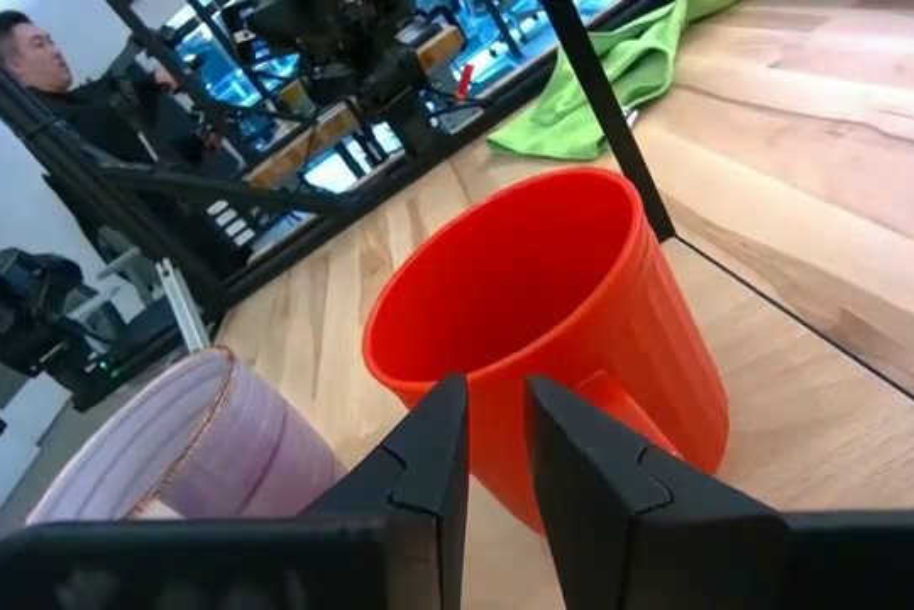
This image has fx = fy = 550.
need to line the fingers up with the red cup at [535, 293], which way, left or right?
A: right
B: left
A: right
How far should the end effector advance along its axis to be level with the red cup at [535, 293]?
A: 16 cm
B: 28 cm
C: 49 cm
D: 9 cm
D: 9 cm
